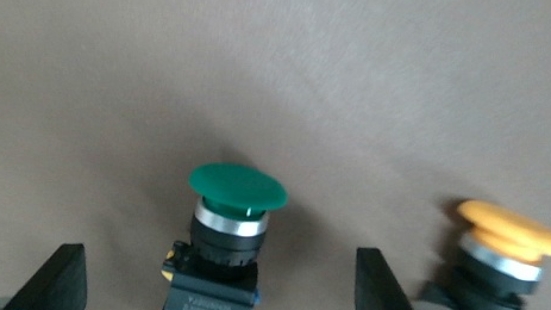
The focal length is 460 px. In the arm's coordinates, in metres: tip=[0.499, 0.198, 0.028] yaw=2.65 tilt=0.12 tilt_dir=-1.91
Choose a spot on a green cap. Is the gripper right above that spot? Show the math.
Green cap: pixel (237, 191)
Where the gripper would land: (226, 251)
Offset right in the image ≈ 0.004 m
Offset up in the image ≈ 0.022 m
Image right, in the arm's axes = (cos(yaw), sin(yaw)) = (cos(2.65), sin(2.65)) = (-0.882, 0.472)
Image up, in the arm's axes = (-sin(yaw), cos(yaw)) = (-0.472, -0.882)
Move = offset right × image right + offset up × image up = 0.004 × (-0.882, 0.472) + 0.022 × (-0.472, -0.882) = (-0.014, -0.018) m
Target = tip + move = (0.499, 0.198) + (-0.014, -0.018) = (0.485, 0.180) m
Length of the move = √((-0.014)² + (-0.018)²) = 0.023 m
Lined up (within 0.02 m)? 0.023 ≥ 0.02, so no
